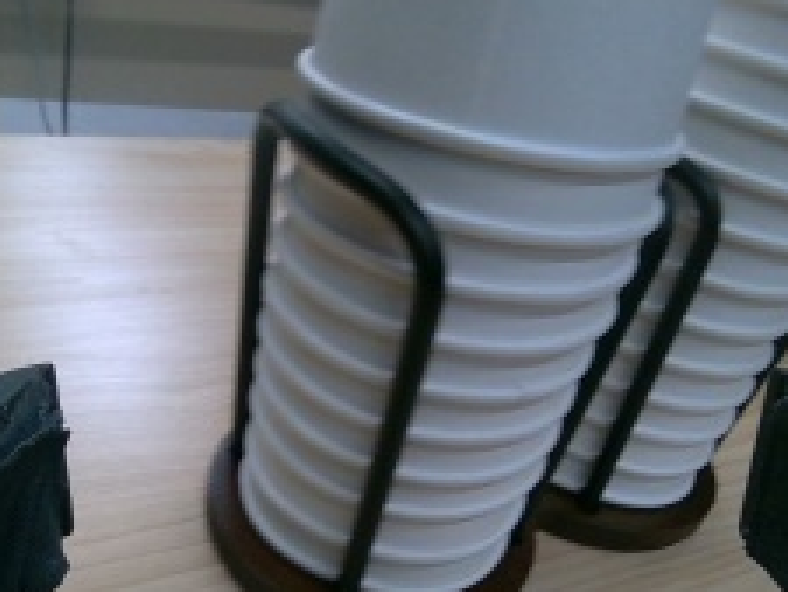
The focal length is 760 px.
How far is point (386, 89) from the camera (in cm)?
14.3
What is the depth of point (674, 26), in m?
0.138
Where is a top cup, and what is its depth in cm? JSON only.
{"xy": [523, 64], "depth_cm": 13.3}
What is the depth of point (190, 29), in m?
1.568
